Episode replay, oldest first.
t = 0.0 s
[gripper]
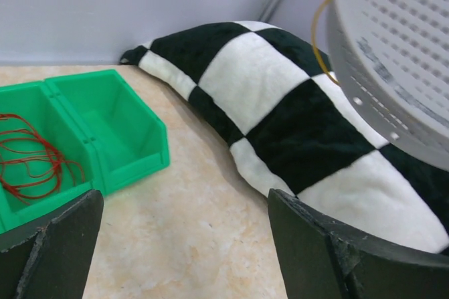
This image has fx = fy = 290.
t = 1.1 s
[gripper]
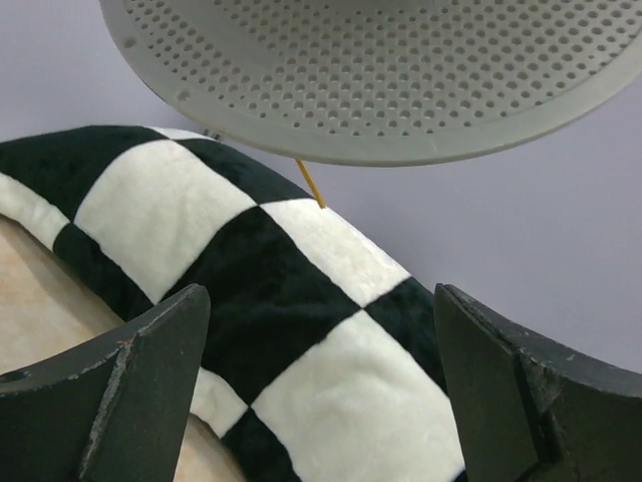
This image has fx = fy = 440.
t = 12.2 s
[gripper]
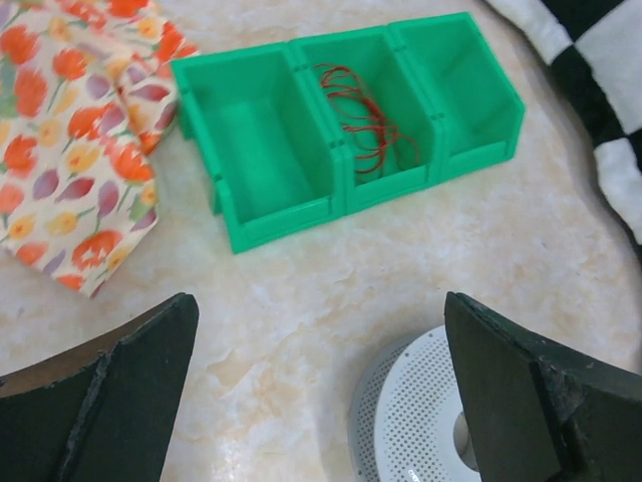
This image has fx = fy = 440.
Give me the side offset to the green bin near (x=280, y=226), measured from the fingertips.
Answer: Around 0.039 m left.
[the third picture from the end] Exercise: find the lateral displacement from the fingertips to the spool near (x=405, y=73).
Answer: That's 0.128 m right.
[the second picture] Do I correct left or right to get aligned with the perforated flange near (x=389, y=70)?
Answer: Looks like right.
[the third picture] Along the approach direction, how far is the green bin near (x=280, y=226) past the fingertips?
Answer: 0.199 m ahead.
